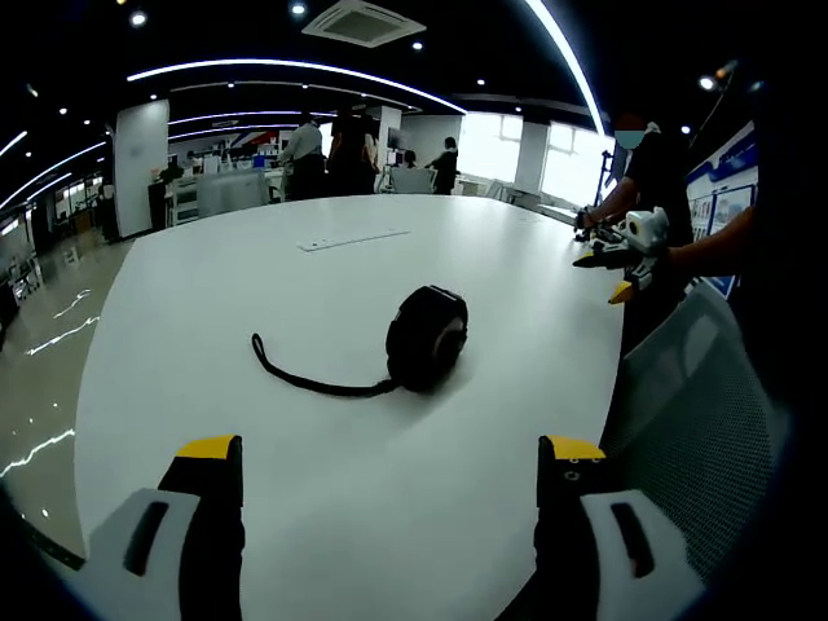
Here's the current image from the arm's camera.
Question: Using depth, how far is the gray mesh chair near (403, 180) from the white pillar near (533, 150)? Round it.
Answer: Approximately 475 centimetres.

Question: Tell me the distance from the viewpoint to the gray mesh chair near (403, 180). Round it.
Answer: Estimated at 164 centimetres.

